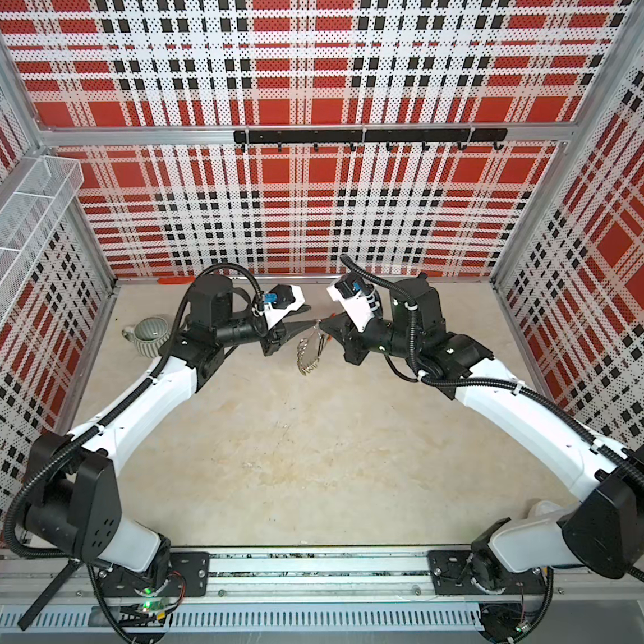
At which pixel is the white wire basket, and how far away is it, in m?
(51, 187), 0.919 m
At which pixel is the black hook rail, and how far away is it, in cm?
(315, 138), 91.0 cm
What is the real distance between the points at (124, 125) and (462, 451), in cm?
103.7
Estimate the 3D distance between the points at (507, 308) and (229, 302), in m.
0.952
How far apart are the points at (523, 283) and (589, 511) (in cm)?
87.7
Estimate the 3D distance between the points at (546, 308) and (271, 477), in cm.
81.5
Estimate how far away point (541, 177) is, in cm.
102.4
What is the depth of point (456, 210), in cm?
111.4
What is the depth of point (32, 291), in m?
0.926
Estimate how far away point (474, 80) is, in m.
0.854
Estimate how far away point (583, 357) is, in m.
0.930
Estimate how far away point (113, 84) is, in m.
0.856
